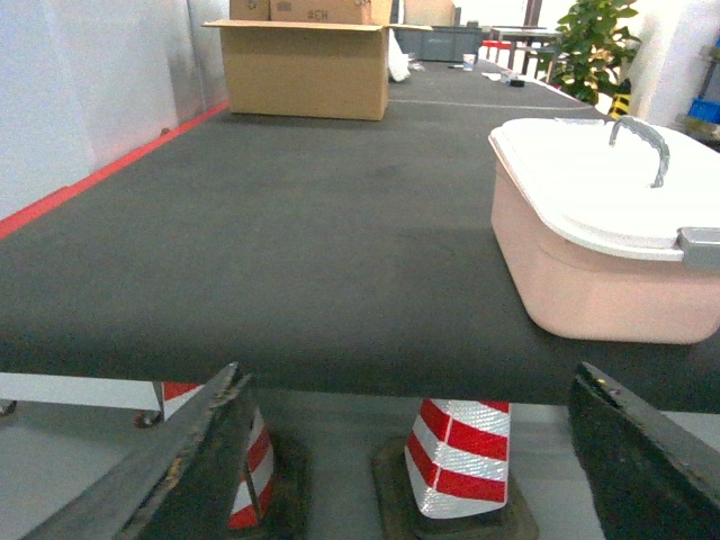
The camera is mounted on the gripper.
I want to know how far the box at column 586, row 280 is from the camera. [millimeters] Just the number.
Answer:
413
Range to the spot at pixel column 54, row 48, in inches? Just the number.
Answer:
31
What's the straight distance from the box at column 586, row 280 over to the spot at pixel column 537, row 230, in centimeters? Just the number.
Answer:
7
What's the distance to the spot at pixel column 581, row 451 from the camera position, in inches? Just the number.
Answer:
4
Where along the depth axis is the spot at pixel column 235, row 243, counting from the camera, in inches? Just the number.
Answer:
25
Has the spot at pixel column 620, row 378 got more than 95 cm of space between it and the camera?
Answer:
no
